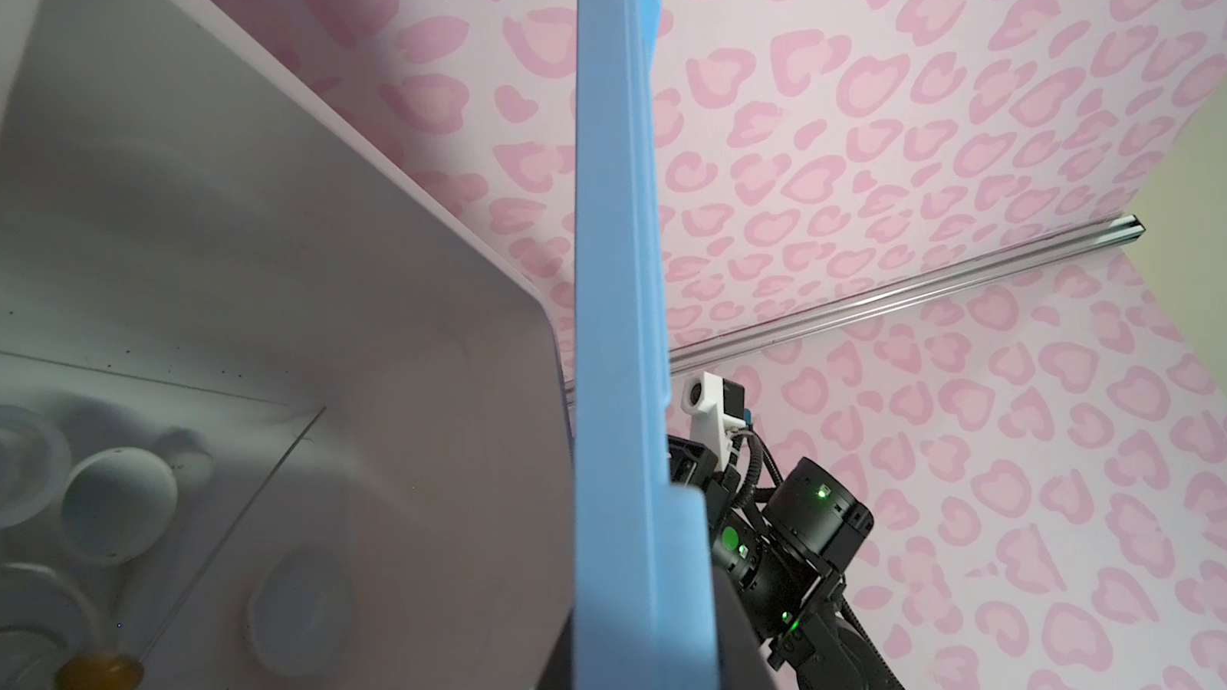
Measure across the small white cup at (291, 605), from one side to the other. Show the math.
Physical span ≈ 6.0 cm
Edge pixels: (263, 582), (338, 645)
Span in pixels = sqrt((338 - 263)^2 + (645 - 582)^2) = 98 px
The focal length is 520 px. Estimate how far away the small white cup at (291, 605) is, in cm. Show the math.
Distance = focal length * physical span / span in pixels = 520 * 6.0 / 98 = 31.8 cm
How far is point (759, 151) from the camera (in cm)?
54.7
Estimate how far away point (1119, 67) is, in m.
0.56
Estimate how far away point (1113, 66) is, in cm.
56.0
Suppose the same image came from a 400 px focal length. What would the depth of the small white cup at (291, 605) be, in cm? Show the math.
Distance = focal length * physical span / span in pixels = 400 * 6.0 / 98 = 24.5 cm
